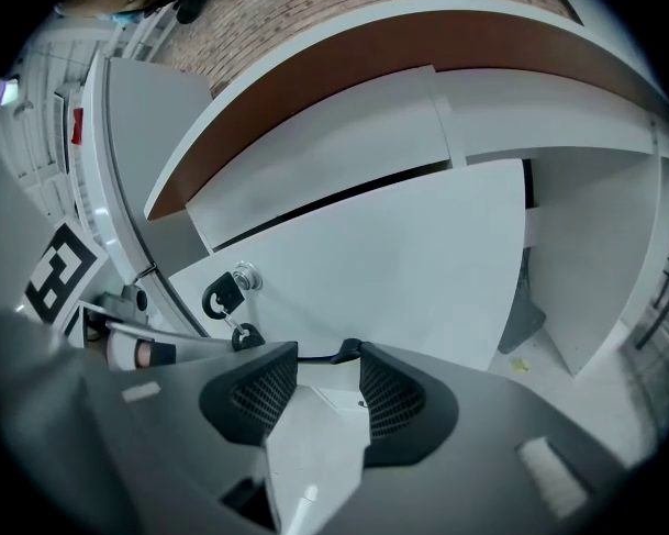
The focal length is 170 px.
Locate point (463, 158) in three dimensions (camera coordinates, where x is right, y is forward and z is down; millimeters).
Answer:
(103, 101, -86)

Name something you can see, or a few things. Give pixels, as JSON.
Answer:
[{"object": "keyed lock", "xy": [243, 278]}]

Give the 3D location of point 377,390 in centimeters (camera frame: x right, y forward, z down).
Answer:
(2.6, 8.7, 7.4)

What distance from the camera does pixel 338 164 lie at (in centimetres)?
12.7

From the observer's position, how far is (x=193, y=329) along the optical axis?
0.370 m

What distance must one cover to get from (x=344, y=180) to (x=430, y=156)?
0.073m

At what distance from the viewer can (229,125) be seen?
8.5 centimetres

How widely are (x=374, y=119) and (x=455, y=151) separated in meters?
0.069

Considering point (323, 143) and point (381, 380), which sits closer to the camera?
point (381, 380)

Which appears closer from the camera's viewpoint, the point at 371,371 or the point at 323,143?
the point at 371,371

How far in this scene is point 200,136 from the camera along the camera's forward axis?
3.09 inches

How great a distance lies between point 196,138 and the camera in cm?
7.8

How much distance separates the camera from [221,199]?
0.168 meters

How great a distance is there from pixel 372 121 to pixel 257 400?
0.196 meters

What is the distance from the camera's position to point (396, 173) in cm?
12.2

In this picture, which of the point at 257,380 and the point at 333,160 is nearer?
the point at 257,380

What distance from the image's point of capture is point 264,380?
0.074m

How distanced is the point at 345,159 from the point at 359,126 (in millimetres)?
29
